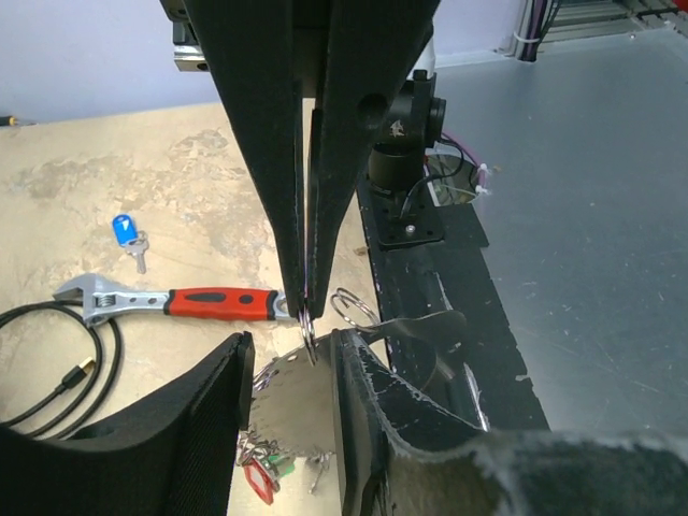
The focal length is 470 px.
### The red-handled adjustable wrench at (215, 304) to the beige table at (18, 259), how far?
roughly 264 mm

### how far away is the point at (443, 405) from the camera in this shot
roughly 386 mm

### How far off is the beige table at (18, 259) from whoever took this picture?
roughly 510 mm

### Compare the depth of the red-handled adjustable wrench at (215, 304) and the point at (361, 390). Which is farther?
the red-handled adjustable wrench at (215, 304)

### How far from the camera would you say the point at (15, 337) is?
roughly 441 mm

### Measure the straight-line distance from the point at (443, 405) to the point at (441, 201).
roughly 241 mm

